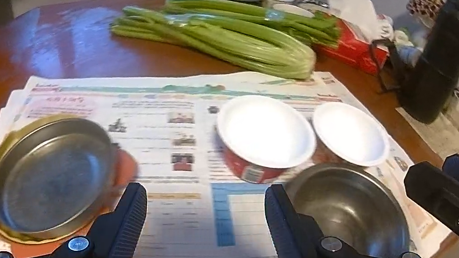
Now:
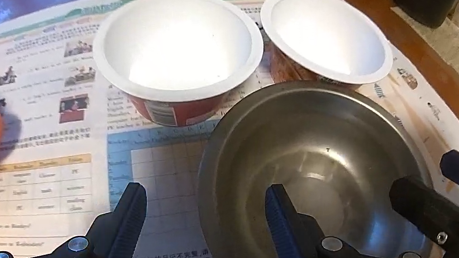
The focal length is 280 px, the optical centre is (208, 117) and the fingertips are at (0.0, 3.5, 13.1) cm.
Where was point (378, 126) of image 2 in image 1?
[378, 194]
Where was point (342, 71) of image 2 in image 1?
[357, 158]
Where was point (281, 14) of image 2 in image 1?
[324, 119]
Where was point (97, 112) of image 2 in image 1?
[201, 167]
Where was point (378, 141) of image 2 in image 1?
[376, 203]
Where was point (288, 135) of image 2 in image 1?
[321, 194]
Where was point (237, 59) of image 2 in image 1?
[298, 146]
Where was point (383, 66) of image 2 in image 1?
[383, 155]
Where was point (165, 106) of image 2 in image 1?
[258, 169]
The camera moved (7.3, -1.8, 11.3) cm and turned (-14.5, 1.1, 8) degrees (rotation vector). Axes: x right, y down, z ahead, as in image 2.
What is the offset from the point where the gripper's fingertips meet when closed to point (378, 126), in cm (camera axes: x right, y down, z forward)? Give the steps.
Match in image 1: (378, 194)
Lens distortion: too large to triangulate
Estimated depth ≈ 16.2 cm
Right of the camera ≈ 11.3 cm
Down from the camera ≈ 0.6 cm
From the fingertips = (right, down, depth) - fingertips = (11.3, 0.6, 16.2) - (0.0, 3.5, 13.1) = (11.3, -2.9, 3.1) cm
Between the fingers? no
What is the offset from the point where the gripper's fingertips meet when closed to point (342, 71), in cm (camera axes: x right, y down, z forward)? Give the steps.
Match in image 1: (357, 158)
Lens distortion: too large to triangulate
Estimated depth ≈ 23.5 cm
Right of the camera ≈ 12.3 cm
Down from the camera ≈ -4.2 cm
From the fingertips = (right, down, depth) - fingertips = (12.3, -4.2, 23.5) - (0.0, 3.5, 13.1) = (12.3, -7.7, 10.4) cm
Between the fingers? no
